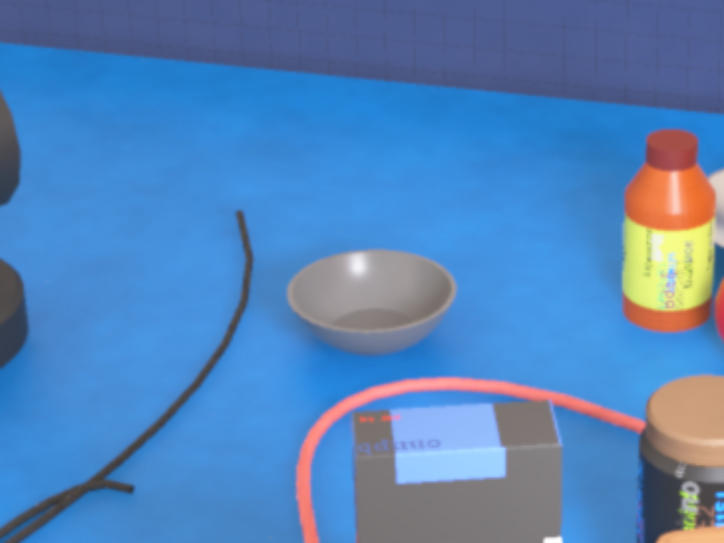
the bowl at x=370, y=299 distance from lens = 1.42 m
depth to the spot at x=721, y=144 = 1.61 m
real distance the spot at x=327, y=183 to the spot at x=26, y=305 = 0.24 m
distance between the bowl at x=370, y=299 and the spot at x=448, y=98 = 0.31 m
